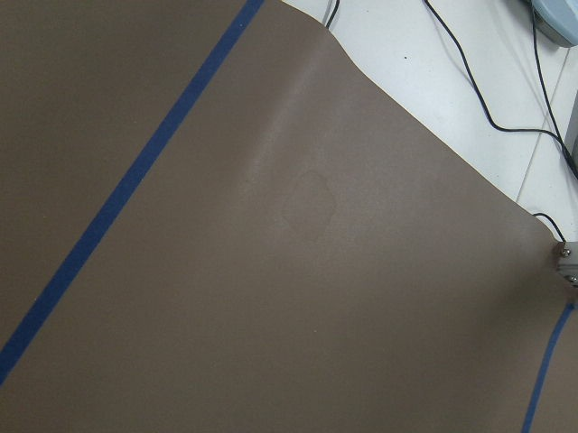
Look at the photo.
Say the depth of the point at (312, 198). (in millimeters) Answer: 318 mm
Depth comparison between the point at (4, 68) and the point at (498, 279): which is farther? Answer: The point at (498, 279)
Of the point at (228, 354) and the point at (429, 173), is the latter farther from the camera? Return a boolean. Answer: True
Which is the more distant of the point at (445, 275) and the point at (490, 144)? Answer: The point at (490, 144)
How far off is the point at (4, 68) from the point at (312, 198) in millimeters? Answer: 212 mm
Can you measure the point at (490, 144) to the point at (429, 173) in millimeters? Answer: 239 mm
